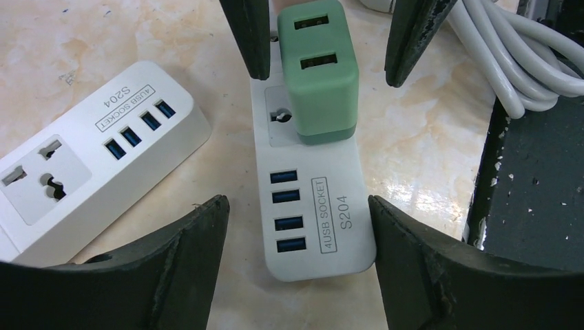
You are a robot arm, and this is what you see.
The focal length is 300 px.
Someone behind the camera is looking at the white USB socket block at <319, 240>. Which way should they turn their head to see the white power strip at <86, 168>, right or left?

left

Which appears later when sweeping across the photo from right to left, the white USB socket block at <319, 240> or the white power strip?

the white power strip

